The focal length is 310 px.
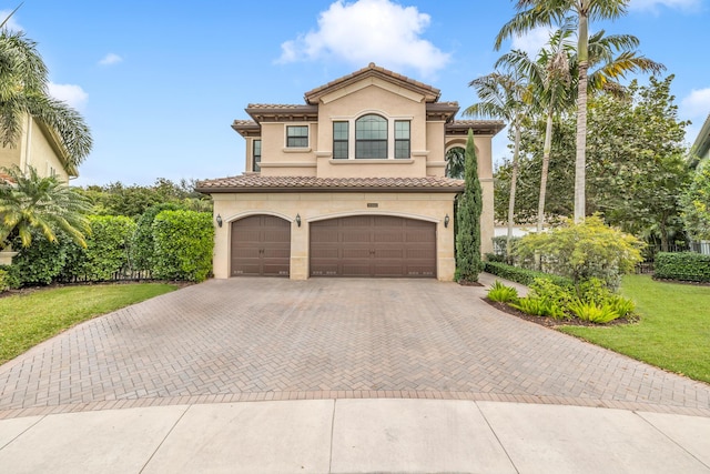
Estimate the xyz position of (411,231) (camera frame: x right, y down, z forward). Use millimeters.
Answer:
(2490, -246, 13750)

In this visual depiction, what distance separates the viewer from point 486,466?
2875 mm

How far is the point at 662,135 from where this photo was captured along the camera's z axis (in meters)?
18.6

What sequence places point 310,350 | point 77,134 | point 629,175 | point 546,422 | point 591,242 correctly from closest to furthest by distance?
point 546,422 < point 310,350 < point 591,242 < point 77,134 < point 629,175

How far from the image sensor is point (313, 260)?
13.9 meters

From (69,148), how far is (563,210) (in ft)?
95.2

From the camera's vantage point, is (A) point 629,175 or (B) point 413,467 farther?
(A) point 629,175

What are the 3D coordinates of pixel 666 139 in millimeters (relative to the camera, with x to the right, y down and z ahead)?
(18919, -5935, 18812)

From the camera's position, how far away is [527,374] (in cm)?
483

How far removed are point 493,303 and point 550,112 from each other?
1112cm

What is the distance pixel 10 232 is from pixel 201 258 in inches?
235

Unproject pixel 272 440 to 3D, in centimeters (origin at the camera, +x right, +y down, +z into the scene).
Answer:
(-87, 213, 325)

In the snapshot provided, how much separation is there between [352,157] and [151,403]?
1312 cm

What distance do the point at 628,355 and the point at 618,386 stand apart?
62.6 inches

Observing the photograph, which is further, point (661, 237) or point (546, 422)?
point (661, 237)

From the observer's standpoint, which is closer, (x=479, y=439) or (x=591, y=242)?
(x=479, y=439)

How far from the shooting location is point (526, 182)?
21.3m

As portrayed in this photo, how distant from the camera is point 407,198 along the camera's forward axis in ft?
44.7

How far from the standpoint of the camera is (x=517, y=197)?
22234mm

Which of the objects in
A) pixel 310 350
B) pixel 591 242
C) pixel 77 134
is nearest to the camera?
pixel 310 350

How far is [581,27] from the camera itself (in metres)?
11.8

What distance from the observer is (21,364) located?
201 inches

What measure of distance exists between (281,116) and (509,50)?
37.8 ft
